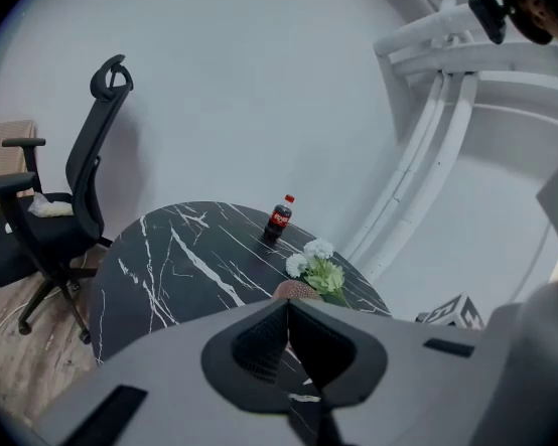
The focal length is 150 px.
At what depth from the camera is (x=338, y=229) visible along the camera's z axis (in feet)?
3.562

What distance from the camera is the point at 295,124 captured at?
0.726 metres

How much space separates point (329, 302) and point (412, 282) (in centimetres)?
60.1

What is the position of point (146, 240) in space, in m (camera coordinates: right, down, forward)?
(-0.271, 0.034, 0.254)

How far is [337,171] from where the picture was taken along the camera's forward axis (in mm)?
891

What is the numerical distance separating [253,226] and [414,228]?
68.5 centimetres

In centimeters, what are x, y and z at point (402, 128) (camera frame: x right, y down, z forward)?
(91.3, -71.2, 82.9)

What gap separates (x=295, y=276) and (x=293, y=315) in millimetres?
295

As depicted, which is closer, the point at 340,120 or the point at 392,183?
the point at 392,183

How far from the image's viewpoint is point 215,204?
554mm

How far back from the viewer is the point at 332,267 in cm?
34.8

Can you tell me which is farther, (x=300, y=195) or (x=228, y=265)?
(x=300, y=195)

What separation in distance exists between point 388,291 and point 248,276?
80.2cm

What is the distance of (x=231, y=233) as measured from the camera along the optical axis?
43.7 centimetres

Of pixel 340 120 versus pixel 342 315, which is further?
pixel 340 120

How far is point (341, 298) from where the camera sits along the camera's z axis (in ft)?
1.121

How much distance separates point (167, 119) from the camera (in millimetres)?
579

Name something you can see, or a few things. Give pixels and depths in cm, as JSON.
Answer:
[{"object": "plain white wall", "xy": [261, 90], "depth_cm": 61.5}, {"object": "red-capped dark cola bottle", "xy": [279, 217], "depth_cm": 47.1}]
